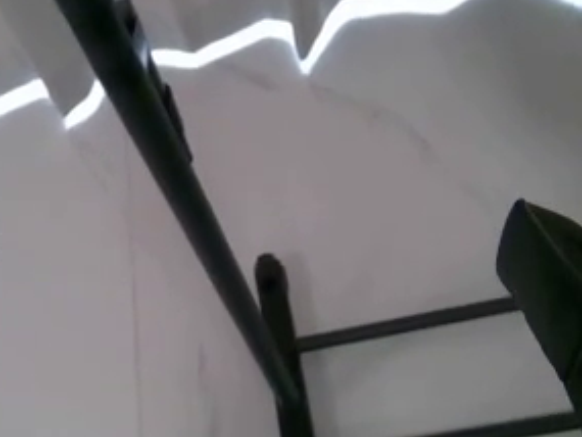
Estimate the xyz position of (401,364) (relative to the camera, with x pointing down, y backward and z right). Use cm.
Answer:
(17.4, -80.9, 12.7)

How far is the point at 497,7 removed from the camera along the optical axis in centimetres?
110.7

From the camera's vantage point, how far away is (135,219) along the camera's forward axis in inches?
38.47

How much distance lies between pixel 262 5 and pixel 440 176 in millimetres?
426

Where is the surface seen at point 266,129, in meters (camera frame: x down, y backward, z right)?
(-0.136, -1.041, -0.042)

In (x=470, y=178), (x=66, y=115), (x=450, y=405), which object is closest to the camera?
(x=450, y=405)

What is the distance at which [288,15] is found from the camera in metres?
1.09

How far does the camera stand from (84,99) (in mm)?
1137

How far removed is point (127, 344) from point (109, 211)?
22.9cm

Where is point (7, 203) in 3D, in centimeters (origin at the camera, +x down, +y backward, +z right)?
(-2.5, -103.0, -46.3)

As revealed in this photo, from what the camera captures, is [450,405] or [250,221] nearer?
[450,405]

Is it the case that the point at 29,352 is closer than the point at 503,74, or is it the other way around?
the point at 29,352

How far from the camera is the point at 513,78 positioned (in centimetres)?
102.3

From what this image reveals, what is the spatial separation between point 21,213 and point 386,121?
583 mm

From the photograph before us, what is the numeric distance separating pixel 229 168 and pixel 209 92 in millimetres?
168

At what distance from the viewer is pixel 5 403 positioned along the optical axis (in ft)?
2.75

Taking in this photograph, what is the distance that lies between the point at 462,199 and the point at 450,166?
5.7cm

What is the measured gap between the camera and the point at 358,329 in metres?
0.84

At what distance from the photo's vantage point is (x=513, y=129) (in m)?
0.97

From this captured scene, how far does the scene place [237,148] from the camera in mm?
1028

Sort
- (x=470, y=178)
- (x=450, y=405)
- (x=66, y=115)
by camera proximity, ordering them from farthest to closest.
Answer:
(x=66, y=115)
(x=470, y=178)
(x=450, y=405)

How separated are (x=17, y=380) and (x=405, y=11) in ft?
2.73

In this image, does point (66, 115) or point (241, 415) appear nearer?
point (241, 415)
